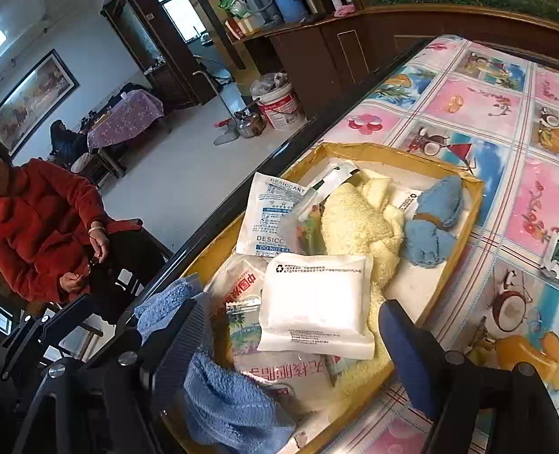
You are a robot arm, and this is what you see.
Which has more distance from the camera: the surface at (320, 38) or the surface at (372, 280)? Answer: the surface at (320, 38)
For my depth test, please say which of the surface at (330, 371) and the surface at (290, 82) is the farther object. Answer: the surface at (290, 82)
How far apart are the surface at (336, 299) and the surface at (478, 132) in real space, point to point? Answer: 27.3 cm
Could you work out the distance between the surface at (330, 371) and the surface at (445, 293)? Answer: 10.4 cm
Does the surface at (478, 132) or the surface at (445, 293) sit farther from the camera? Answer: the surface at (478, 132)
Find the distance between the surface at (336, 299) and the camera. Answer: 16.4 cm
Using depth, how far is the surface at (372, 280) from the surface at (320, 38)? Answer: 144.1 cm
